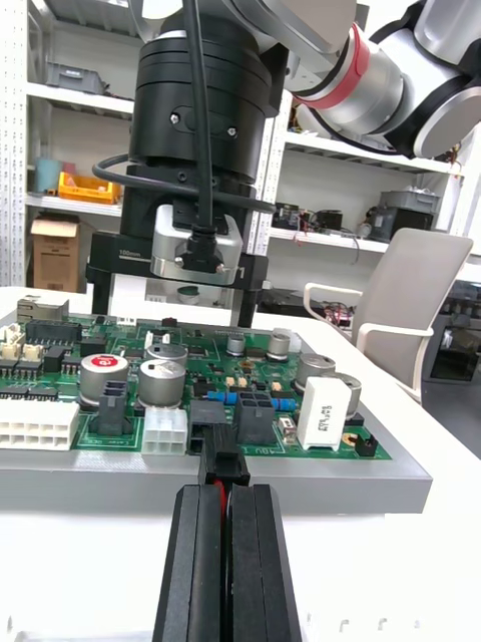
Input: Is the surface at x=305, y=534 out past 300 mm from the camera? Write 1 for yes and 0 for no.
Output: 0
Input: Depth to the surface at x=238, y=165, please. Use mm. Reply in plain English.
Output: Seen from the camera, the surface at x=238, y=165 lies at a depth of 248 mm.
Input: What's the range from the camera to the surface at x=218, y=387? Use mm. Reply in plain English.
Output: The surface at x=218, y=387 appears at a camera distance of 187 mm.
